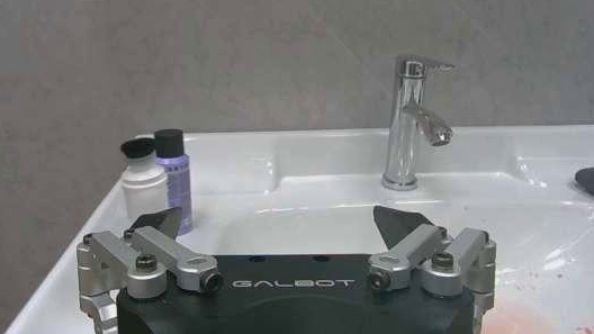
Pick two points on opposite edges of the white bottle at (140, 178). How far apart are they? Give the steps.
Physical span ≈ 3.7 cm
Endpoints: (122, 182), (165, 175)
Span in the image = √((165 - 122)² + (182 - 175)²) = 44 px
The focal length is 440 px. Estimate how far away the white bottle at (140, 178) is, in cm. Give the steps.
Distance = focal length · physical span / span in the image = 440 · 3.7 / 44 = 37.0 cm
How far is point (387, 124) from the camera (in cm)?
69.7
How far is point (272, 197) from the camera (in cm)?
62.5
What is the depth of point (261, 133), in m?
0.684
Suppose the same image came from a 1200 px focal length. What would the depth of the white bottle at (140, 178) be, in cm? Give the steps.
Distance = focal length · physical span / span in the image = 1200 · 3.7 / 44 = 100.9 cm
